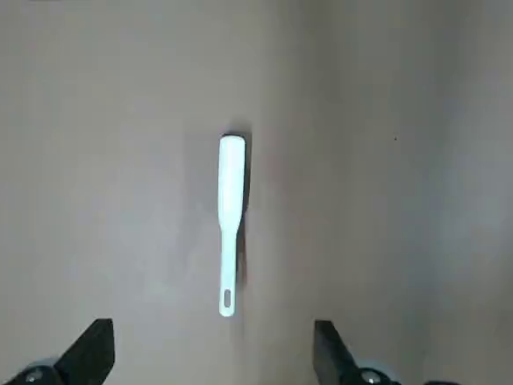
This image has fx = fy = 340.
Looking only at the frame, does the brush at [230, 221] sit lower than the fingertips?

No

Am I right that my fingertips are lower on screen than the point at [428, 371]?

No

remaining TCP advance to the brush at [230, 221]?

Approx. 38.5 centimetres

